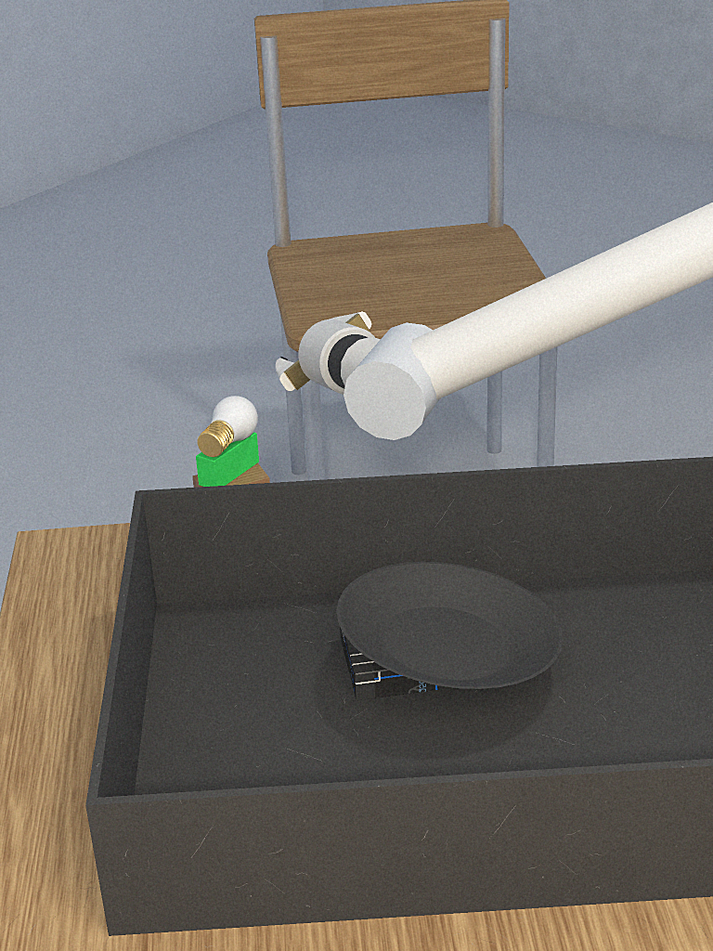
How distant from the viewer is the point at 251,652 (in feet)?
4.260

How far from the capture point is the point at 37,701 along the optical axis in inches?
49.47

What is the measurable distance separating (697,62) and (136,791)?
3690 mm

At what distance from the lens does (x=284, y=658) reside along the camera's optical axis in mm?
1289

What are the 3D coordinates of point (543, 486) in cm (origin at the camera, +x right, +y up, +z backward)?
(16.6, -0.9, -132.5)

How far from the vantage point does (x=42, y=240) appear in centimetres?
395.7

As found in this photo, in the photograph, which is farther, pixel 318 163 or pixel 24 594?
pixel 318 163

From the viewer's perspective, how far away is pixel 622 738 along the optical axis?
3.874ft

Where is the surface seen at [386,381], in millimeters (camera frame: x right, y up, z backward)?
(27, 83, -1320)

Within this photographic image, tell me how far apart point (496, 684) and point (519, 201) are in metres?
3.049

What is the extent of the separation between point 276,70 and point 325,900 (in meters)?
1.720

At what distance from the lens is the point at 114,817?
976 mm

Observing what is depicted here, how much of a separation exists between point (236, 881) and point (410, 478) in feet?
1.404

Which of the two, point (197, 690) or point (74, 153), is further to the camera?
point (74, 153)

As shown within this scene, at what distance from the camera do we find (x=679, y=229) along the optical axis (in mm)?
1274

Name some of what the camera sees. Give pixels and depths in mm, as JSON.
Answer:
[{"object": "plate", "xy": [449, 625], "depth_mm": 1270}, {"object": "block", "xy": [227, 462], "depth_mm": 1375}]

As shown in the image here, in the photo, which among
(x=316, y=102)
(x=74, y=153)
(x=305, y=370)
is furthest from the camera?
(x=74, y=153)

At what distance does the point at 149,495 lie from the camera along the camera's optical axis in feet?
4.299
